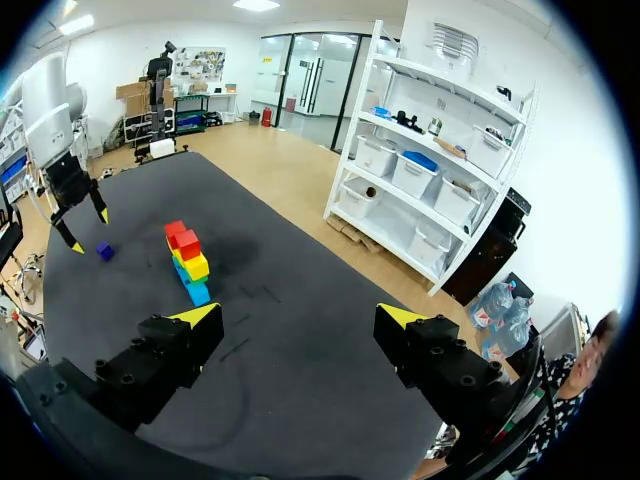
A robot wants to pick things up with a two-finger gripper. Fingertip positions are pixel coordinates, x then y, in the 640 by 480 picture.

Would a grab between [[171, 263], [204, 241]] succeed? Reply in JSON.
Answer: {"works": true}

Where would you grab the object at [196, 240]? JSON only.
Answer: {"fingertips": [[170, 254], [201, 242]]}

